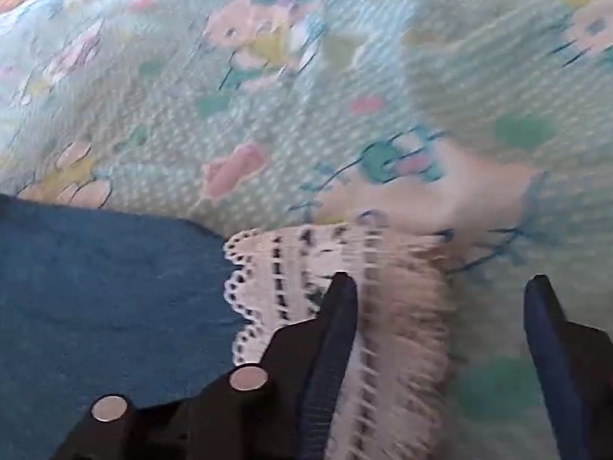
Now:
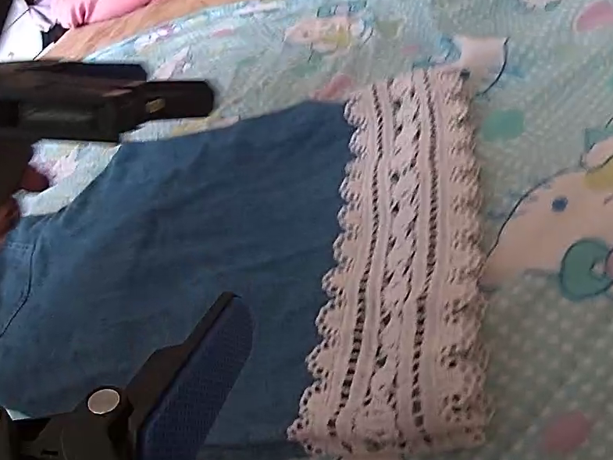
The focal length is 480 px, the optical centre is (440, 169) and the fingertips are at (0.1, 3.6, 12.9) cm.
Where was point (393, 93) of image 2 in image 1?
[311, 268]
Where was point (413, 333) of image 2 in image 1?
out of view
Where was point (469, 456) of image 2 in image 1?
out of view
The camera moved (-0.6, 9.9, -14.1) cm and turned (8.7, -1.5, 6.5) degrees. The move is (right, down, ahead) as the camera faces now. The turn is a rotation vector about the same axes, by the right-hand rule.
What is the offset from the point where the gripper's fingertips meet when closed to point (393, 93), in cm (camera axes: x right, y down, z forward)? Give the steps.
In image 1: (311, 268)
Lens distortion: small
Without the rotation = (311, 268) rotated by (-8.7, 1.5, -6.5) degrees = (335, 360)
Disparity in y = 360 - 93 = 267 px
Pixels from centre = 360 - 169 = 191 px
Depth = (focal length * move down - pixels from centre * move ahead) / disparity = (480 * 9.9 - 191 * (-14.1)) / 267 = (4752 - (-2693.1)) / 267 = 7445.1 / 267 = 27.9 cm
Right of the camera = (x - centre x) * depth / focal length = (393 - 440) * 27.9 / 480 = -2.7 cm
Down from the camera = (y - centre y) * depth / focal length = (93 - 169) * 27.9 / 480 = -4.4 cm
Offset = (right, down, depth) - fingertips = (-2.7, -4.4, 27.9) - (0.1, 3.6, 12.9) = (-2.8, -8.0, 15.0) cm
Between the fingers? no
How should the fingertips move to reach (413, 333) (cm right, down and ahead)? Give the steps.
In image 1: out of view, so can't triangulate
Depth by eye ≈ 16.9 cm
Right of the camera ≈ -1.0 cm
Down from the camera ≈ 6.0 cm
Offset = (right, down, depth) - fingertips = (-1.0, 6.0, 16.9) - (0.1, 3.6, 12.9) = (-1.1, 2.4, 4.0) cm
Between the fingers? no
